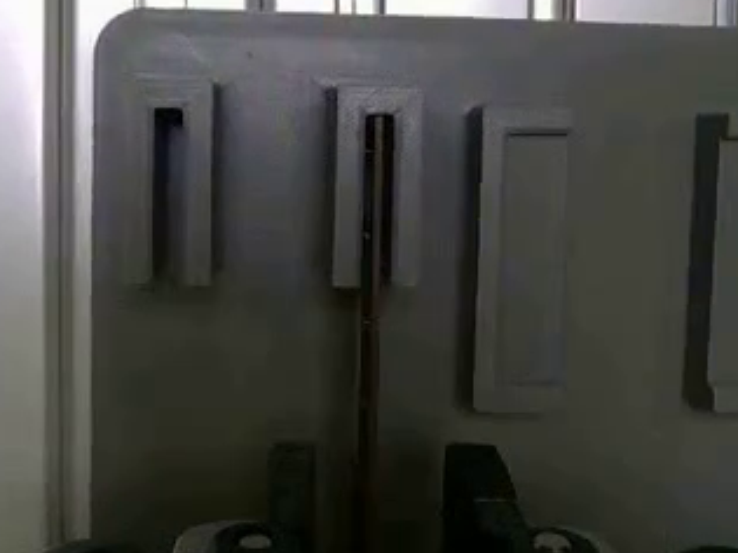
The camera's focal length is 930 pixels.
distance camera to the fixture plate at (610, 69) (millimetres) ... 179
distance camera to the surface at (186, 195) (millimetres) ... 165
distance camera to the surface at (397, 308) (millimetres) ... 182
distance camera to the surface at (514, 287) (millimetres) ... 179
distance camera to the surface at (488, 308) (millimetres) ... 178
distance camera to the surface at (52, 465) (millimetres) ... 186
